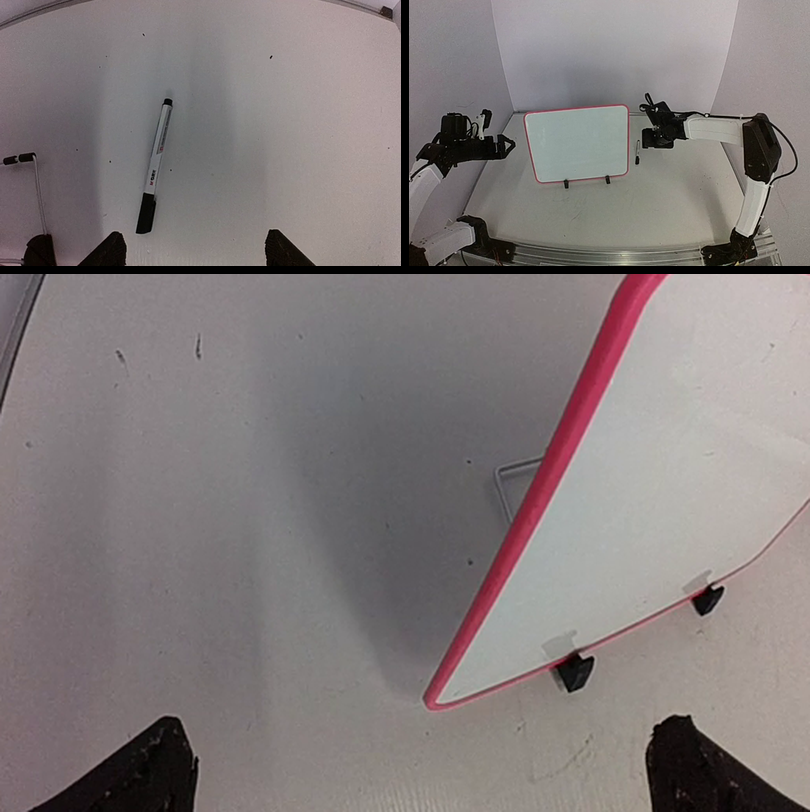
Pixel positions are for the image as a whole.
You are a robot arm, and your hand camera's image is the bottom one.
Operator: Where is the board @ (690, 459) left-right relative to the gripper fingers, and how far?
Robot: Estimate: 9.9 cm right.
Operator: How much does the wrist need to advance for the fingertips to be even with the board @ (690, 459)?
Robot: Approx. 10.8 cm.
